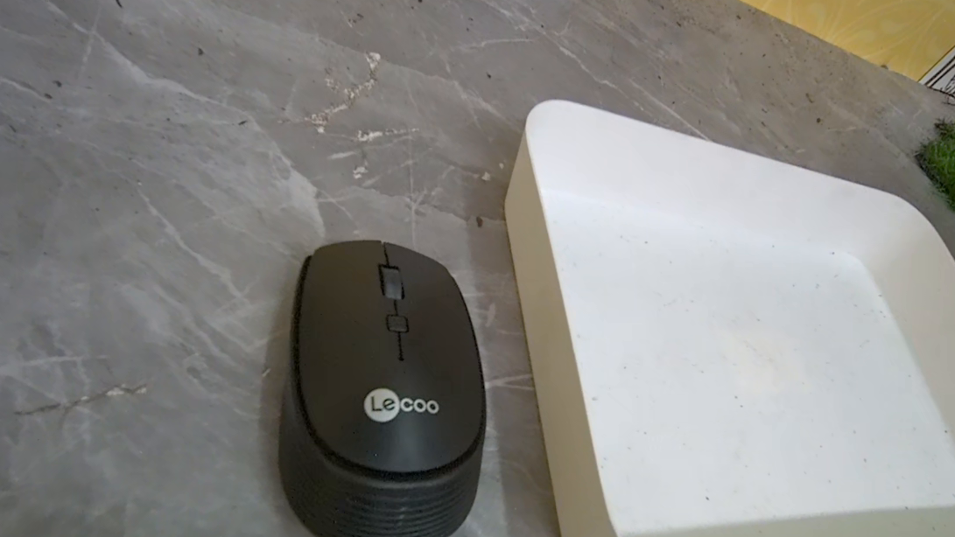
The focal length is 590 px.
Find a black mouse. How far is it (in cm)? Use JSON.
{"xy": [382, 408], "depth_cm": 15.9}
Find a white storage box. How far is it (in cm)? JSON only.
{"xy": [797, 427], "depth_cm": 27.4}
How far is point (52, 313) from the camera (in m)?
0.164
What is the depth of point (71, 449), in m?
0.151
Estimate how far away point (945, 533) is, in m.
0.283
